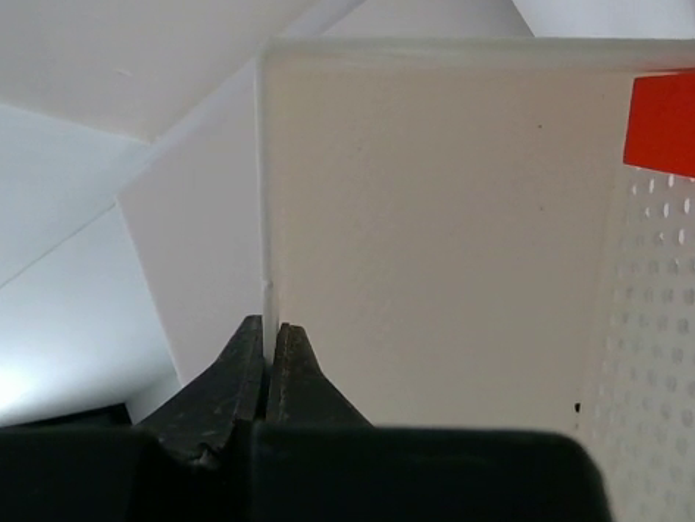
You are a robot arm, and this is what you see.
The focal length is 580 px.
The surface at (463, 133) nearer to the lens than the surface at (276, 510)? True or false?
Answer: false
Give the depth of the surface at (225, 405) relative to the camera. Tell me briefly.
Answer: Close to 8.4 cm.
Along the viewing direction, how far away is the surface at (218, 205)? Tell me briefly.
Answer: Maybe 72.2 cm.
The surface at (218, 205) to the surface at (276, 510), how far? Tell me briefly.
Answer: Estimated: 71.4 cm.
